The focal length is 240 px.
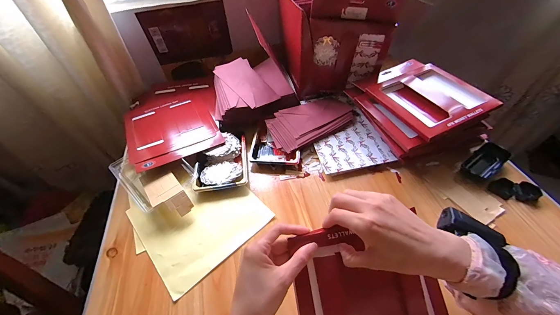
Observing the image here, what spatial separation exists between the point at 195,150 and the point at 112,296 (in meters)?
0.30

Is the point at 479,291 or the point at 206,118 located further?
the point at 206,118

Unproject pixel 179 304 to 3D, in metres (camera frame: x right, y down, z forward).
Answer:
(-0.158, 0.232, 0.382)

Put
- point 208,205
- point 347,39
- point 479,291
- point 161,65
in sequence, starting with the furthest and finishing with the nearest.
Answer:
point 161,65, point 347,39, point 208,205, point 479,291

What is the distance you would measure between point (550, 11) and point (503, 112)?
0.52 metres

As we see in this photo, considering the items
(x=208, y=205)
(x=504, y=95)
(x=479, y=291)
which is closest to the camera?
(x=479, y=291)

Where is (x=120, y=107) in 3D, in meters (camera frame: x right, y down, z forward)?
(-0.468, -0.148, 0.715)

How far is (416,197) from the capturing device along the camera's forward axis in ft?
1.58

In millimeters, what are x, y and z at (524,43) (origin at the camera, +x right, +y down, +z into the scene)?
(1045, -487, 1037)

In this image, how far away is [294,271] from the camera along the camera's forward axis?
0.957ft

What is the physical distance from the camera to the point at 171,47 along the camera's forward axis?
73.8 centimetres

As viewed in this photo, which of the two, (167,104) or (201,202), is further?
(167,104)

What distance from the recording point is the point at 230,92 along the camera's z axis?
0.60 meters

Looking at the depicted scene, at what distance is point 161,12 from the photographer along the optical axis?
66.2 centimetres

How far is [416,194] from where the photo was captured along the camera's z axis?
0.48m

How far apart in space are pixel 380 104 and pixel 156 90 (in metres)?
0.64

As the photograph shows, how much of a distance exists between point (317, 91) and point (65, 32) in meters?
0.65

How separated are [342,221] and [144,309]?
1.121ft

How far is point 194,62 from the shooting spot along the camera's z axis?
789 millimetres

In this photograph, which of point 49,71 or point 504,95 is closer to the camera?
point 49,71

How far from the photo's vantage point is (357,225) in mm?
271

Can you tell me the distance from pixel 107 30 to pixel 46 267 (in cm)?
85.3

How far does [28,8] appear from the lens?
513 mm
